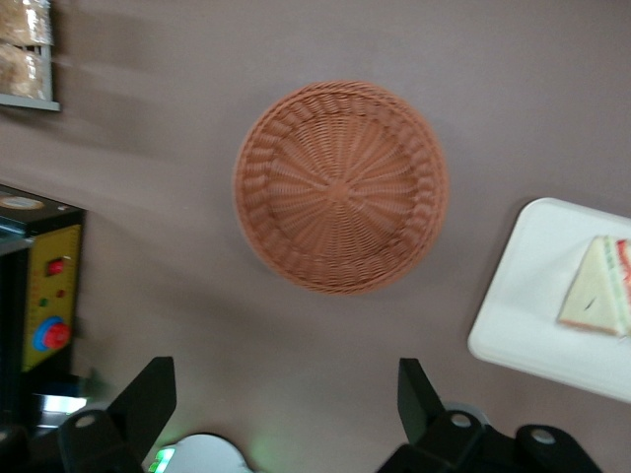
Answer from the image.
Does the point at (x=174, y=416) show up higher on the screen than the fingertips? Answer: No.
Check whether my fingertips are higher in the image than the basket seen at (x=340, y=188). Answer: No.
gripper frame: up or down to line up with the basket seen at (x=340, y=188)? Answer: Shift up.
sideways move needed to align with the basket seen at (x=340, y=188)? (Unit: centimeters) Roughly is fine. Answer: Just about 5 centimeters right.
